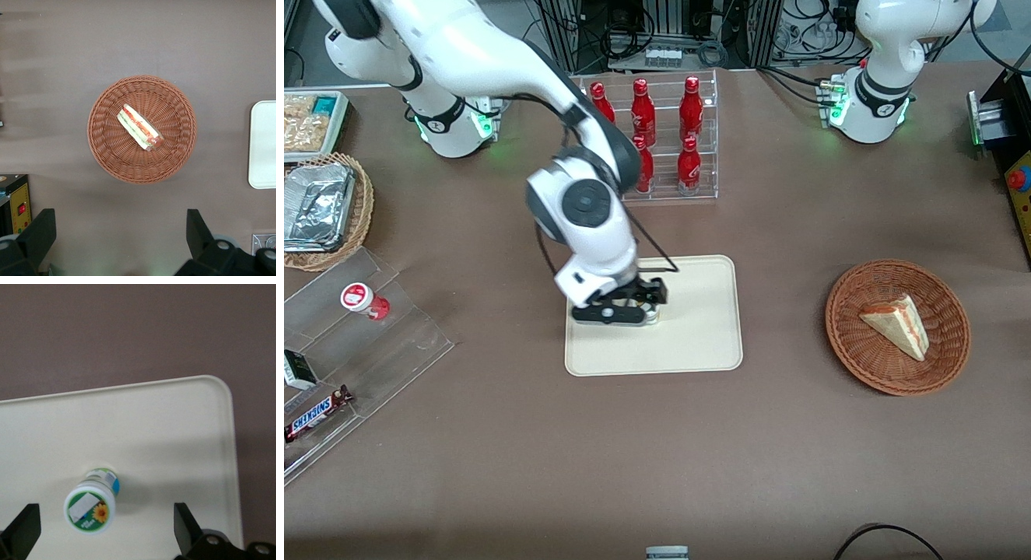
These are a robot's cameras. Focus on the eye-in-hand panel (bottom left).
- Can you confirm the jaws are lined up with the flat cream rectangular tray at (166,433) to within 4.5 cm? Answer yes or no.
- No.
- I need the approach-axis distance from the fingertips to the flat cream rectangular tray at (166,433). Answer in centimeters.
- About 16.3 cm.
